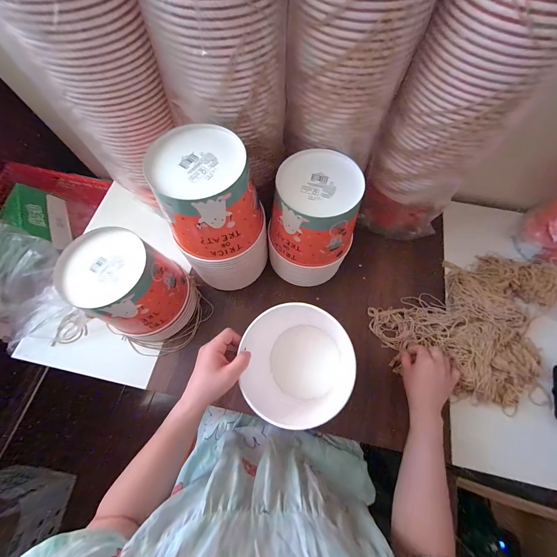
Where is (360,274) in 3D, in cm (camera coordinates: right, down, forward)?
(18.3, -0.9, 55.7)

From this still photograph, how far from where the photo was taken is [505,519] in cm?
49.8

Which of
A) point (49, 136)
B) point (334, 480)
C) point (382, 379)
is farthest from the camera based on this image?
point (49, 136)

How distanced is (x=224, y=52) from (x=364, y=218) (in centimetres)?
42.6

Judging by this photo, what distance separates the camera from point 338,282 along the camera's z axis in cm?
55.4

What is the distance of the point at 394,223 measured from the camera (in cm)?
57.8

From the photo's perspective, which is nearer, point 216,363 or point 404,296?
point 216,363

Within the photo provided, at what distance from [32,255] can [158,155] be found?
1.282 feet

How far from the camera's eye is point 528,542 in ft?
1.51

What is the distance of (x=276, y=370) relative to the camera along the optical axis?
47.2 cm

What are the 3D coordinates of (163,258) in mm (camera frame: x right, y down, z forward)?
(-197, -34, 426)

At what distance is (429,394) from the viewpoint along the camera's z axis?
0.40 metres

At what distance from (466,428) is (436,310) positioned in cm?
27.1

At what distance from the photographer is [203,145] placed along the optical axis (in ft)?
1.10

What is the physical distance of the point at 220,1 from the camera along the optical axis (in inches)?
9.60

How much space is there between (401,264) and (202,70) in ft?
1.68

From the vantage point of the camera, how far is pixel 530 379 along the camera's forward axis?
0.46 m

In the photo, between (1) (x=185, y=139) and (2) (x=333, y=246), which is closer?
(1) (x=185, y=139)

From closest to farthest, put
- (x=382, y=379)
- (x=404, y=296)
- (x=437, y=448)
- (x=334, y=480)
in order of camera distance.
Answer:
(x=437, y=448) < (x=334, y=480) < (x=382, y=379) < (x=404, y=296)

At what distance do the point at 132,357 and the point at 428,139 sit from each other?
0.63 meters

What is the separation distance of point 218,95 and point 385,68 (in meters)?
0.20

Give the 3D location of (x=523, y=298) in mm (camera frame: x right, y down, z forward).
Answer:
(525, 42, 532)

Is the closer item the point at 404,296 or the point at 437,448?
the point at 437,448
